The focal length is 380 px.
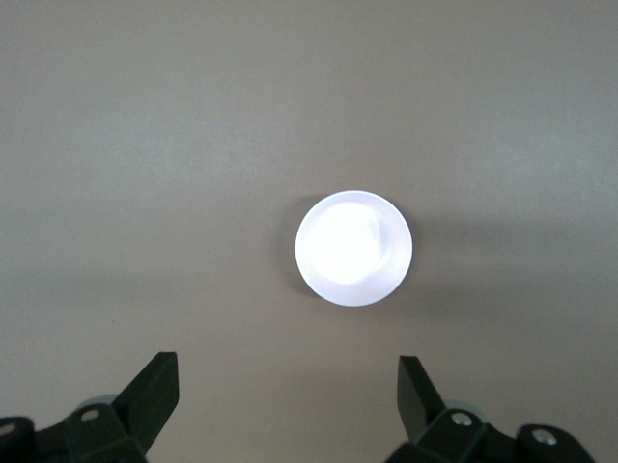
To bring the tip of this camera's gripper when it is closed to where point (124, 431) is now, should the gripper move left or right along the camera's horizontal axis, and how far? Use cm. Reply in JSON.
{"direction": "left", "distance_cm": 4.2}

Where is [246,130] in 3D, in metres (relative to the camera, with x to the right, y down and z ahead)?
(-0.072, -0.115, 0.410)

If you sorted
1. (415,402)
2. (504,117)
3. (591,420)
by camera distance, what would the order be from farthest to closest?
(591,420), (504,117), (415,402)

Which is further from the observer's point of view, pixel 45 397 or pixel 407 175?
pixel 45 397

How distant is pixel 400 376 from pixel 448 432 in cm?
4.7

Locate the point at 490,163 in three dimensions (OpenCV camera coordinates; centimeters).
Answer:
(19.6, -8.0, 41.1)

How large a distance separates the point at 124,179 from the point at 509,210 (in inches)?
17.03

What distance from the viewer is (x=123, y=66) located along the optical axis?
0.403 m

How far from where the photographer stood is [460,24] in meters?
0.394

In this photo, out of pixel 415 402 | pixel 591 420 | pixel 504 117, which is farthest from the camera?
pixel 591 420

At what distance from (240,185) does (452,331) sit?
29.4 cm

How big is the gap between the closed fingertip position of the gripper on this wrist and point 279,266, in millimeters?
266

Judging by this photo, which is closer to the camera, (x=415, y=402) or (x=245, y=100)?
(x=415, y=402)

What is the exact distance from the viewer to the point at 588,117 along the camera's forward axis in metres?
0.403

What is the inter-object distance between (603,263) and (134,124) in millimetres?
548

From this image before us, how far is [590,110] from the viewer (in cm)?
40.2

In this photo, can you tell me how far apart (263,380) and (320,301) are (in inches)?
4.62

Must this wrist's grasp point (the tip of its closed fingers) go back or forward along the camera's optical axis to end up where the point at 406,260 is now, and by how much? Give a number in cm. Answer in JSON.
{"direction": "forward", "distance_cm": 23.2}

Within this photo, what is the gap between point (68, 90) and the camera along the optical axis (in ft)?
1.333

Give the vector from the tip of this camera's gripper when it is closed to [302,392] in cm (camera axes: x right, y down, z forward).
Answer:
(-0.1, 12.3, 27.8)

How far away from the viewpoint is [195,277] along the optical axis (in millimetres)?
429

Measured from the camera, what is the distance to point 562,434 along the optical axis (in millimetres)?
98

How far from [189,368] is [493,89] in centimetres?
46.7

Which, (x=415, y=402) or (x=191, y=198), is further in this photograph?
(x=191, y=198)

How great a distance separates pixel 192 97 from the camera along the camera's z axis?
1.332 ft

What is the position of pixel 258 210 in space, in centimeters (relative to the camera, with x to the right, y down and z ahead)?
(-6.0, -2.8, 42.0)

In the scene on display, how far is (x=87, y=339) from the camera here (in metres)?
0.439
